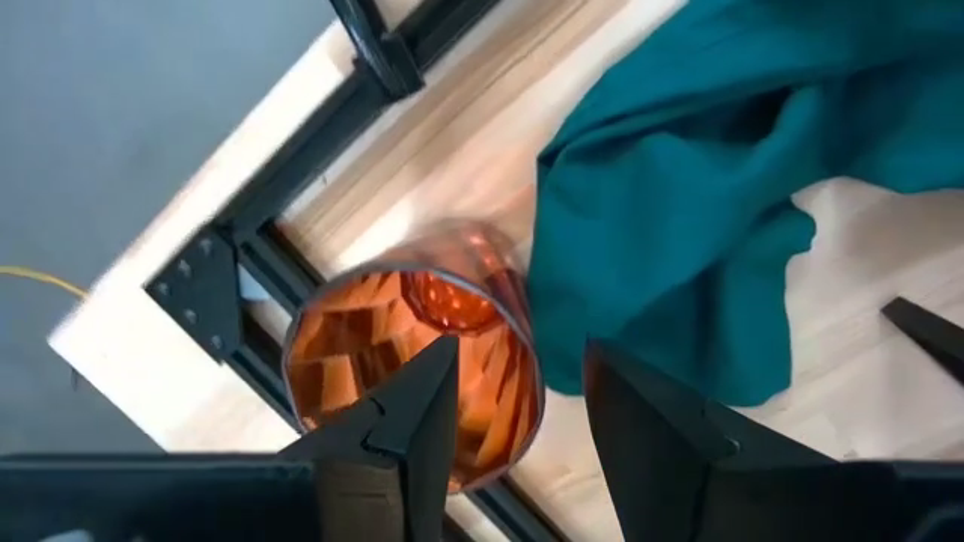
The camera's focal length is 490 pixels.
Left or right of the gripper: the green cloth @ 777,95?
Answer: Right
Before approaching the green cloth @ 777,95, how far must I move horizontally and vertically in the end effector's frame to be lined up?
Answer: Right by 105 mm and up by 57 mm
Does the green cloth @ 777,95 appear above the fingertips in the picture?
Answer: Yes
